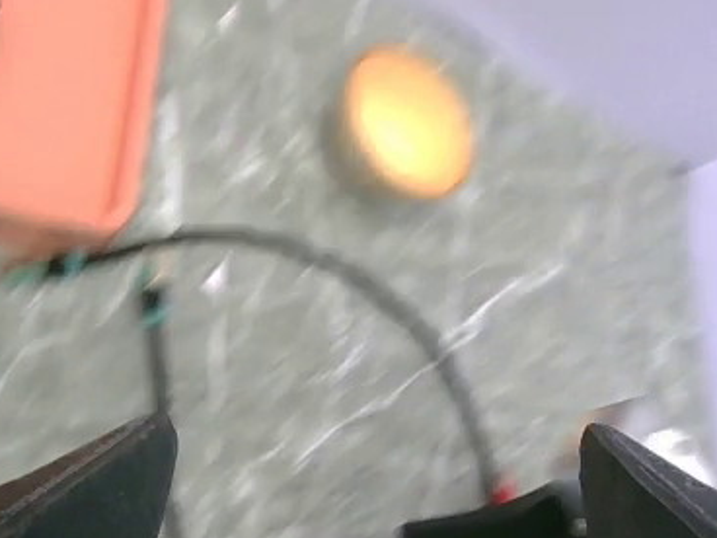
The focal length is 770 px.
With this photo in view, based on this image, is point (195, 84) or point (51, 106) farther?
point (195, 84)

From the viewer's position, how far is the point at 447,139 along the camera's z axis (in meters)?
0.575

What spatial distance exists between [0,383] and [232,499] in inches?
5.68

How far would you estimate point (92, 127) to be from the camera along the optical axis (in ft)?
1.509

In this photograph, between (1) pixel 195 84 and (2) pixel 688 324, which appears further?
(2) pixel 688 324

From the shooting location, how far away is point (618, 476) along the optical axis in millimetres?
118

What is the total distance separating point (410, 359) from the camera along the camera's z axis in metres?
0.569

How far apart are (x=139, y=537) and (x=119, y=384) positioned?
31.5 cm

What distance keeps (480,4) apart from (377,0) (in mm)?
101

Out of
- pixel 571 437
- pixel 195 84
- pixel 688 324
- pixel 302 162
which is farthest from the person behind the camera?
pixel 688 324

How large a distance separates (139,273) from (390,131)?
197 mm

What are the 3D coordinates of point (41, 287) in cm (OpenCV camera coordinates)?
(-17.1, 1.1, 42.2)

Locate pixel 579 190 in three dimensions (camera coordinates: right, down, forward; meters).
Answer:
(0.227, -0.080, 0.781)

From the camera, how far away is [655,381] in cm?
76.9

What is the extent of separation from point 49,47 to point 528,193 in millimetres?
434

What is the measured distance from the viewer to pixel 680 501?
0.314 ft

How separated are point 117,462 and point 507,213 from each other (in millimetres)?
604

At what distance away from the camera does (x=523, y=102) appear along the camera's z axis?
2.501 feet

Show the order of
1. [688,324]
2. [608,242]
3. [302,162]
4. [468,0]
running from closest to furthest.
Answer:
[302,162], [468,0], [608,242], [688,324]

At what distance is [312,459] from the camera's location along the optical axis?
0.491 metres

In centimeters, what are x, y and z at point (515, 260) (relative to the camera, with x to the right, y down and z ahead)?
(14.1, -0.7, 68.1)

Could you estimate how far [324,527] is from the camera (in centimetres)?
48.0

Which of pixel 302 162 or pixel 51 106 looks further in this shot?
pixel 302 162
